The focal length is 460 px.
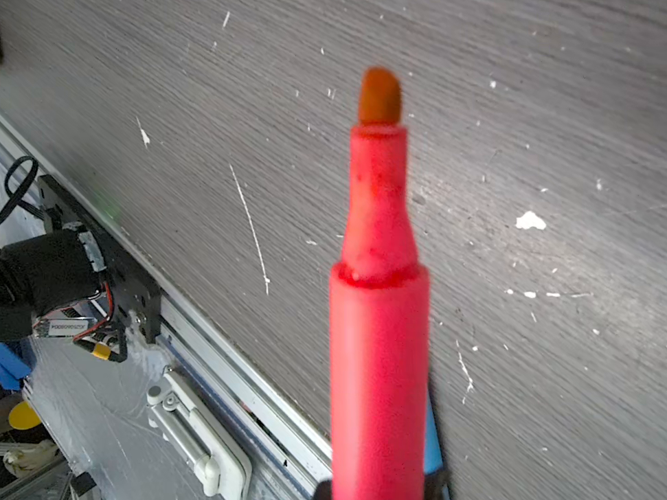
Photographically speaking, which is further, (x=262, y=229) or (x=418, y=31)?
(x=262, y=229)

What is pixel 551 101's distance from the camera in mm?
151

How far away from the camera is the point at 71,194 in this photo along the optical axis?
18.52 inches

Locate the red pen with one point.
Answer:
(378, 366)

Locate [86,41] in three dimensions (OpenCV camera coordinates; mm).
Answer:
(-179, -144, 357)

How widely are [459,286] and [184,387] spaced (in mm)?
276

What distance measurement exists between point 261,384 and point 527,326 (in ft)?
0.689

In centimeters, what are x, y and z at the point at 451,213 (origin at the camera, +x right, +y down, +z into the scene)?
(5.1, -1.4, 19.1)

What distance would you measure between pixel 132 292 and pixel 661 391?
1.274 feet

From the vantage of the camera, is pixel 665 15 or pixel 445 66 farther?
pixel 445 66

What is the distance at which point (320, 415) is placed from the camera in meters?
0.303

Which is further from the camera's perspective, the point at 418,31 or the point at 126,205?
the point at 126,205

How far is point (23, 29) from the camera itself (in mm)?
425

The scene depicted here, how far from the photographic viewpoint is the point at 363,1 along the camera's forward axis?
0.189m

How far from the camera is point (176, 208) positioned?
345 mm

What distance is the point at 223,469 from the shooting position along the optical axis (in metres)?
0.368

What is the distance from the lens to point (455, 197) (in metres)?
0.187

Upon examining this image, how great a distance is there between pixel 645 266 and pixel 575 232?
0.081 feet
